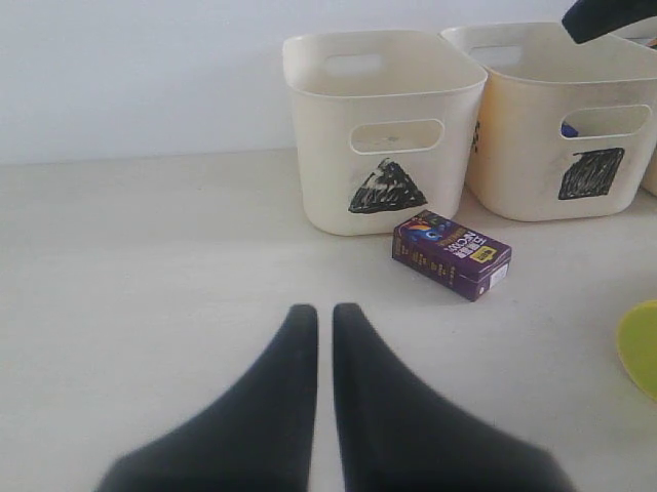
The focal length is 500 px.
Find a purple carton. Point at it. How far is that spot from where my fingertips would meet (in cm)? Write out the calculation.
Where the fingertips would meet: at (333, 357), depth ≈ 12.0 cm
Purple carton: at (455, 255), depth ≈ 39.9 cm
Forward = object depth − fingertip depth = 39.9 − 12.0 = 27.9 cm
Right of the fingertips ≈ 10.0 cm
Down from the fingertips ≈ -0.6 cm
Distance = √(forward² + right² + down²) = √(27.9² + 10.0² + (-0.6)²) = 29.6 cm
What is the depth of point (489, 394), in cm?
32.4
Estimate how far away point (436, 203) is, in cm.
47.1
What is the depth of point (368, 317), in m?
0.387
